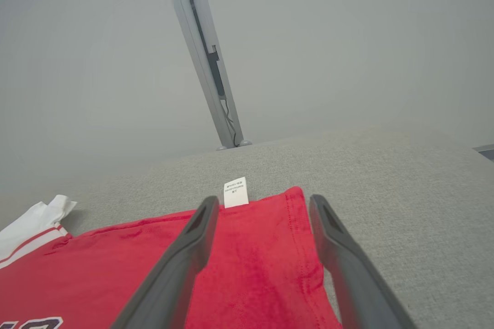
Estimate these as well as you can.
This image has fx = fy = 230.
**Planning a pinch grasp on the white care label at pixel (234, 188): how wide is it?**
My estimate is 25 millimetres.

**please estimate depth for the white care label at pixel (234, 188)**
240 millimetres from the camera.

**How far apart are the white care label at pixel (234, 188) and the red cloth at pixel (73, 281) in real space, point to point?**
roughly 170 millimetres

